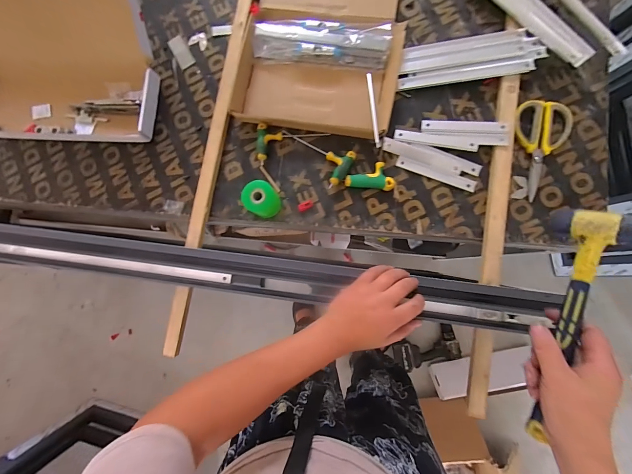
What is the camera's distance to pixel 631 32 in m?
1.14

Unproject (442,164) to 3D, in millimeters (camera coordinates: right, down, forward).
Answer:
(220, -126, 516)

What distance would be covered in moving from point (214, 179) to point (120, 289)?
1.34m

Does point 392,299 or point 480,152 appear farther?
point 480,152

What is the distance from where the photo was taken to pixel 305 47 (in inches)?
20.84

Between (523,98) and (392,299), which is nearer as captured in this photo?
(392,299)

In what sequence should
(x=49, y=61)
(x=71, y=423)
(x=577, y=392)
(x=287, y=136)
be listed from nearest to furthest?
(x=577, y=392)
(x=287, y=136)
(x=49, y=61)
(x=71, y=423)

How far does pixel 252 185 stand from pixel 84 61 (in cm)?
66.5

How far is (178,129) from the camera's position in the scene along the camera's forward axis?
0.57 m

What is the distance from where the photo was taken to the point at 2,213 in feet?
3.57

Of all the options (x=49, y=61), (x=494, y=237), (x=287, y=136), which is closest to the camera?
(x=494, y=237)

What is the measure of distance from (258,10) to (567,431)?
0.75 m

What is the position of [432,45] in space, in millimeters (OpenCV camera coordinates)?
(210, -346, 533)

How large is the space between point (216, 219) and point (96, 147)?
0.29m

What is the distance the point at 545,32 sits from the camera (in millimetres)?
503

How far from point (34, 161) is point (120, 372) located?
1.25 metres

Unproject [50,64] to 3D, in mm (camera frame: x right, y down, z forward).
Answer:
(-642, -417, 706)

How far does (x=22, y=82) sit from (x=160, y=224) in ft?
2.19

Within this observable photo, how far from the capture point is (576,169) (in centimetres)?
49.9

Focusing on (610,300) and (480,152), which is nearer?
(480,152)

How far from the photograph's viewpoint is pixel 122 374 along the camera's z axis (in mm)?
1453

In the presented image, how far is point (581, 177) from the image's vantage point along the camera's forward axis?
496mm

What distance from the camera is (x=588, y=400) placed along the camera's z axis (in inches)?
11.12
